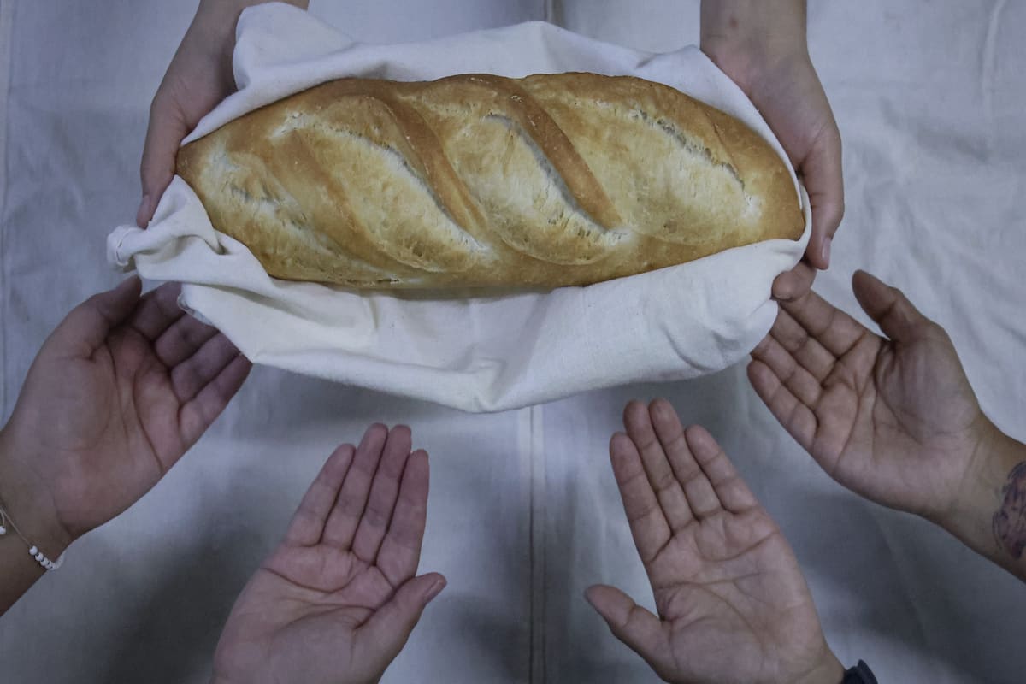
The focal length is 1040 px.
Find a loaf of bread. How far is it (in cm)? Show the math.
Position in the image: (491, 180)
Opposite edges: (188, 180), (793, 185)
Apparent span = √((793 − 188)² + (185 − 180)²) = 605 px
Physical span ≈ 35.0 cm
Depth = focal length × physical span ÷ apparent span = 1040 × 35.0 ÷ 605 = 60.2 cm
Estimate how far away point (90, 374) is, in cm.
61.2
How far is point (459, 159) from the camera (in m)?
0.596
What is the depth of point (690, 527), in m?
0.634
